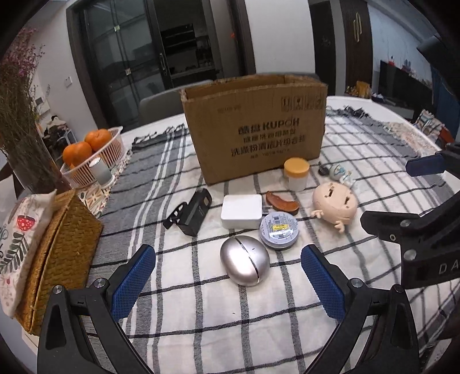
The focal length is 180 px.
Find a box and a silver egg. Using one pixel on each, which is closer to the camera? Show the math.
Box: at (254, 129), depth ≈ 25.0 cm
Silver egg: at (244, 260), depth ≈ 17.4 cm
Comparison: 17.4 < 25.0
Answer: silver egg
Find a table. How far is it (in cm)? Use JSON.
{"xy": [201, 302], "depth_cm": 17.2}
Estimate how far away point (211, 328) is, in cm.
14.9
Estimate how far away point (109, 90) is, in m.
1.179
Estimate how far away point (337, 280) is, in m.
0.067
